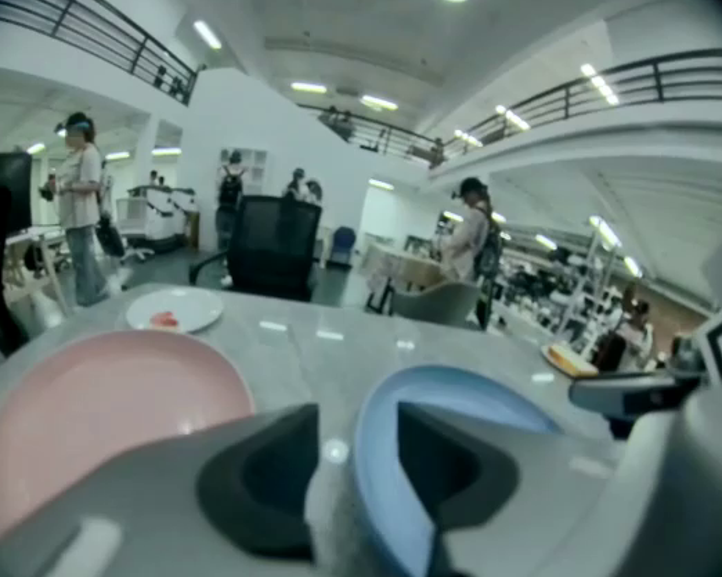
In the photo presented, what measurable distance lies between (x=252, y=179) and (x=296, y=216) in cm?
292.4

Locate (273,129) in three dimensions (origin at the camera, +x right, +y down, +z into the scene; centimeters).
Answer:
(-147.8, -275.6, 294.9)

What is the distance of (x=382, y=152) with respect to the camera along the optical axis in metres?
4.852

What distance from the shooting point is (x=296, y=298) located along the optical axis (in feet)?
3.524

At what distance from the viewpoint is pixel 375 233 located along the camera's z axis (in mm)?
5828

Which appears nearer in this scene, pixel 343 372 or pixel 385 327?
pixel 343 372

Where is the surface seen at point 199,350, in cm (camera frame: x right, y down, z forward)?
(-16.9, 6.3, 17.8)

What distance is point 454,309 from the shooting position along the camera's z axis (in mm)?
966

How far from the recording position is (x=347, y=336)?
0.333 metres

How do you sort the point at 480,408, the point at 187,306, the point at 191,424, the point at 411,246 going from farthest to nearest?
the point at 411,246 → the point at 187,306 → the point at 480,408 → the point at 191,424

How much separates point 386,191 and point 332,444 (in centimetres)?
613.0

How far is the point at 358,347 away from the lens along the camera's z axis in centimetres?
31.0

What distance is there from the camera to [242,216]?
3.393 ft

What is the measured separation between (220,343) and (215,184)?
4.085m

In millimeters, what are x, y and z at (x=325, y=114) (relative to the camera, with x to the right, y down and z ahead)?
(-863, -4445, 4419)

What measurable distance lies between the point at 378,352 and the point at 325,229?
11.422 ft

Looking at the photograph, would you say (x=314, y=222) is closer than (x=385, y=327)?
No

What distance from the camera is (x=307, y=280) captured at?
0.865 meters

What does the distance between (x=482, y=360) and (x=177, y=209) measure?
4177 millimetres

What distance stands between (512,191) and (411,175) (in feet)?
8.010

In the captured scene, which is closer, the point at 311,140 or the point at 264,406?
the point at 264,406

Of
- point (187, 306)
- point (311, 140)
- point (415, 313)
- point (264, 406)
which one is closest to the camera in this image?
point (264, 406)

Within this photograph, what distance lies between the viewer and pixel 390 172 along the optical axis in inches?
190.22
